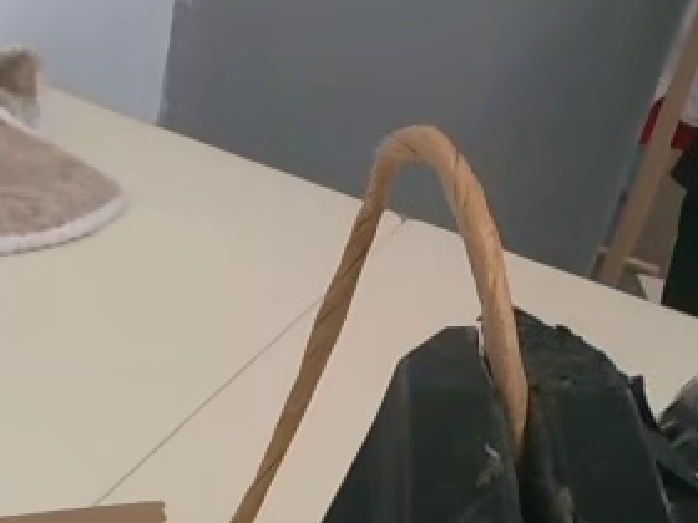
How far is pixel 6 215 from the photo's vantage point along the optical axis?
561mm

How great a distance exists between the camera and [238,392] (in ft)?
1.556

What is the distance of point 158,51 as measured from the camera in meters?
1.010

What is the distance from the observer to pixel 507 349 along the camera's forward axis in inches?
3.08

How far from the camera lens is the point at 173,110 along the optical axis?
42.13 inches

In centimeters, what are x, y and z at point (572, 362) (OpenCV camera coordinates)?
(1.8, 0.8, 7.9)

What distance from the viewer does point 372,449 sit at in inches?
2.85

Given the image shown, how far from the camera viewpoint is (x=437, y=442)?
0.224 feet

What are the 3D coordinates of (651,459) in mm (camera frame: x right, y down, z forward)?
(21, 14, 68)

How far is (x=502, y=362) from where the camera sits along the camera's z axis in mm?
77

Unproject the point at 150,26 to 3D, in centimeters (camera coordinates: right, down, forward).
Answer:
(-19.3, -23.1, 98.4)

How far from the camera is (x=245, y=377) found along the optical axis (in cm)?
48.7
